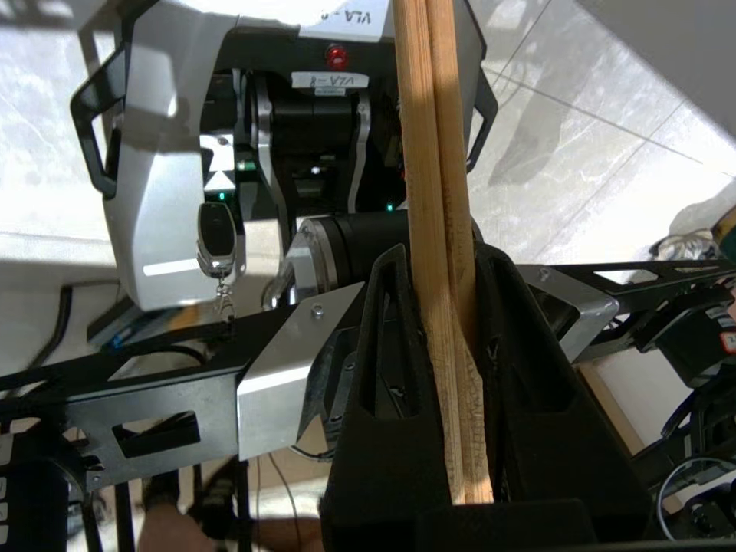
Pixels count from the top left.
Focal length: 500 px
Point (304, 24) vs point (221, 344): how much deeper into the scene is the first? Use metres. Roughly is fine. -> around 0.21 m
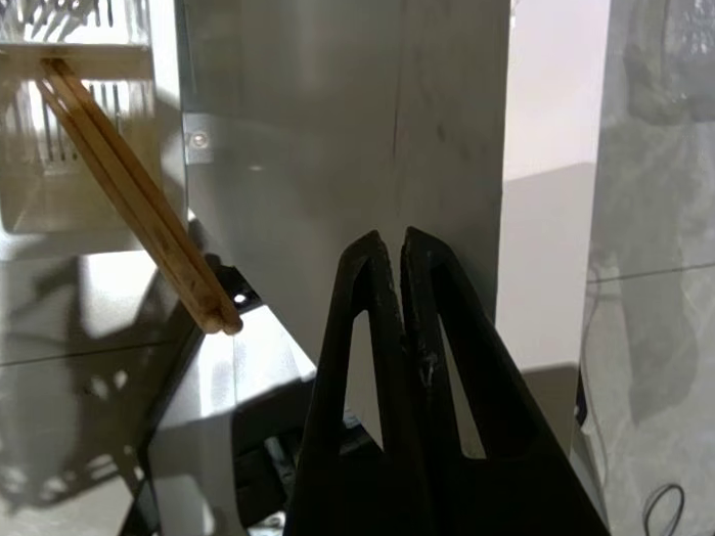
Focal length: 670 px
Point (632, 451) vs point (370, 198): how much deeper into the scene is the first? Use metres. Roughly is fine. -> around 1.04 m
